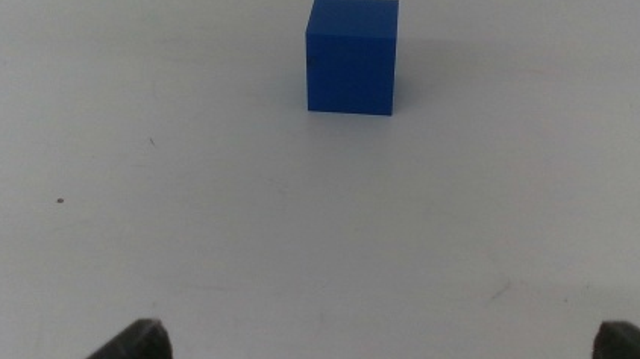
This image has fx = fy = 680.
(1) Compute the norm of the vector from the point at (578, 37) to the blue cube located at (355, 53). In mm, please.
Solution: 214
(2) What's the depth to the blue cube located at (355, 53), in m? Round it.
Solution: 0.39
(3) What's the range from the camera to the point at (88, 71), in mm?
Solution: 453
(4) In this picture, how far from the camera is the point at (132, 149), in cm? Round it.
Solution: 39
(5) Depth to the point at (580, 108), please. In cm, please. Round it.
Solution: 43
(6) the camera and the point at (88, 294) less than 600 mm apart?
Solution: yes
